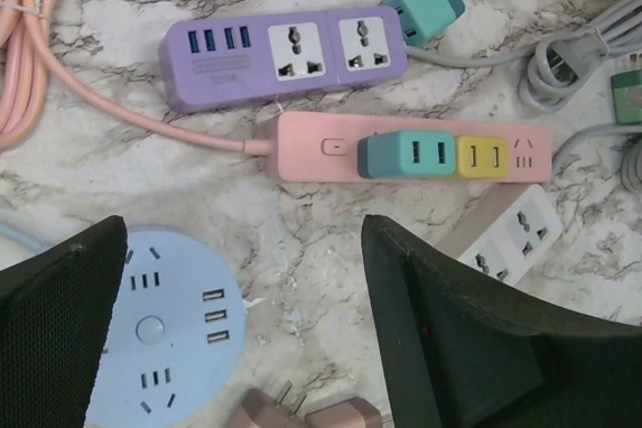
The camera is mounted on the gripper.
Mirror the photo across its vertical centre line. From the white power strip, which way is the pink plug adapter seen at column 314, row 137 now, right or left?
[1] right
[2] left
1
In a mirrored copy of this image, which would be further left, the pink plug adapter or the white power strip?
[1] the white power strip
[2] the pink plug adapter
1
